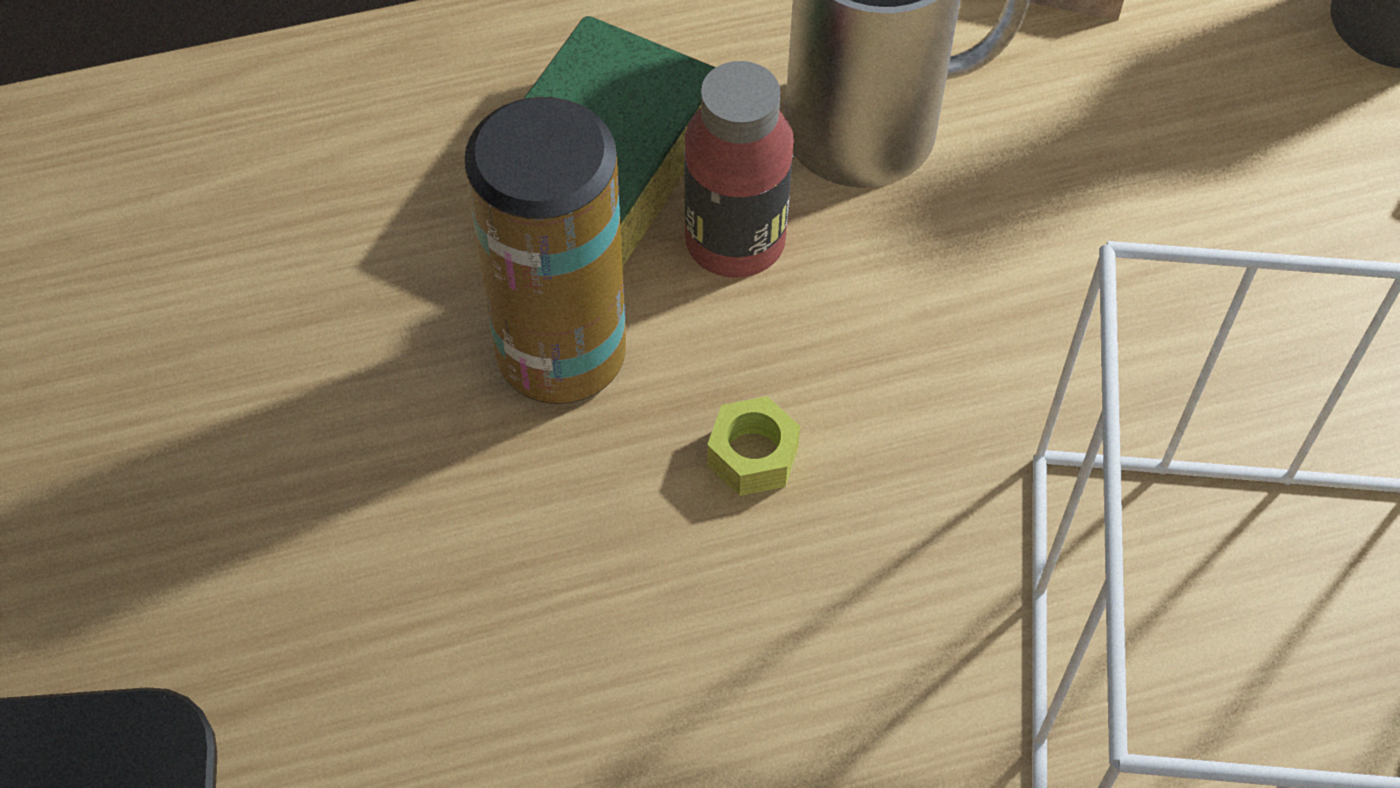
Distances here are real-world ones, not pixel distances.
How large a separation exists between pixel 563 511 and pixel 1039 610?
0.185 meters

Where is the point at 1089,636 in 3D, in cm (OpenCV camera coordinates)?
(12.3, 7.7, 61.2)

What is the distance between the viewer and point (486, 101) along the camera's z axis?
2.797 feet

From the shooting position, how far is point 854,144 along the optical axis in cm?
80.5

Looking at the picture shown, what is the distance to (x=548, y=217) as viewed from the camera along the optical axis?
2.169ft

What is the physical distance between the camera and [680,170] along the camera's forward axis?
2.701 feet

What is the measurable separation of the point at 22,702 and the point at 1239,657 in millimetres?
446

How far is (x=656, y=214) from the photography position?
2.684 ft

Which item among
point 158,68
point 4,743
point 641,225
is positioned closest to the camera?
point 4,743

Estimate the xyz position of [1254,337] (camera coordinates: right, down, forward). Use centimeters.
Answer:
(22.7, -2.3, 79.2)

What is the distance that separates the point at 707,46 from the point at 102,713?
39.0 centimetres

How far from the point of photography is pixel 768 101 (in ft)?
2.402

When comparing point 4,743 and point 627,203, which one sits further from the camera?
point 627,203

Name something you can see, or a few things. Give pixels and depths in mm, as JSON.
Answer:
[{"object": "bottle", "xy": [737, 172], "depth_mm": 746}, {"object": "can", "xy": [549, 246], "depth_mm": 676}]

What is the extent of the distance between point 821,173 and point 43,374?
13.10 inches

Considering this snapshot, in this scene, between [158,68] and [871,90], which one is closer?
[871,90]

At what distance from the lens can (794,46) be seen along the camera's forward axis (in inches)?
31.01

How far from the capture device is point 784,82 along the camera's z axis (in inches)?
33.82
